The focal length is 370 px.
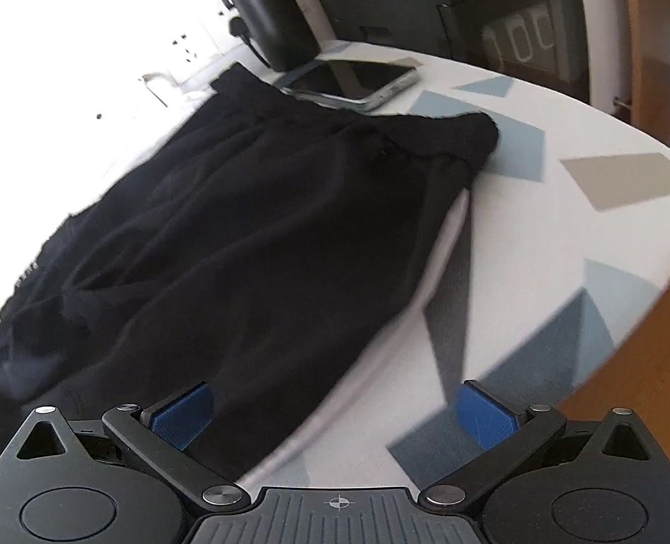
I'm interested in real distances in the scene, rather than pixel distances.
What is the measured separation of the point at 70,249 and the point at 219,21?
0.437 meters

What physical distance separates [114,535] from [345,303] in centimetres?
16.5

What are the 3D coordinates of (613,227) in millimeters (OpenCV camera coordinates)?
(152, -28, 170)

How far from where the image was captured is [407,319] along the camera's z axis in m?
0.185

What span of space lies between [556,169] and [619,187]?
0.043 m

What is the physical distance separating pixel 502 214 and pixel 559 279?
0.053 metres

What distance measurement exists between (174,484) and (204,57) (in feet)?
2.165

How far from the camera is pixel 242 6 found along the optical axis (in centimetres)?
45.9

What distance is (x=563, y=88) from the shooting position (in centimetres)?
49.3

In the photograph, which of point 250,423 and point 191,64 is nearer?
point 250,423

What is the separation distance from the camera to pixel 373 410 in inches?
6.52

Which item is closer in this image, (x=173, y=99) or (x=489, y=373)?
(x=489, y=373)

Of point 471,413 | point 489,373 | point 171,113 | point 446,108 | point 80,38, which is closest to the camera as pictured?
point 471,413

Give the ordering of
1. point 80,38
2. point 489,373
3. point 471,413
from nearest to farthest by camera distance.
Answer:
point 471,413 < point 489,373 < point 80,38

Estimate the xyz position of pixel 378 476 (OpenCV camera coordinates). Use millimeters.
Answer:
(18, 86, 145)

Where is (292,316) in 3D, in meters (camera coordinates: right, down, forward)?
(-0.023, 0.024, 0.205)

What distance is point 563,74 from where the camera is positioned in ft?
1.568

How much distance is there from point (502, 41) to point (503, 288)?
39.6 centimetres

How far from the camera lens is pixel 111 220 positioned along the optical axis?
0.351 metres

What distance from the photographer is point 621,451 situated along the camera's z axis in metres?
0.066

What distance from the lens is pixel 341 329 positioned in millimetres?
189

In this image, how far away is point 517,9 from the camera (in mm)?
375

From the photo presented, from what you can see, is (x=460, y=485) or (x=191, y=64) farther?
(x=191, y=64)
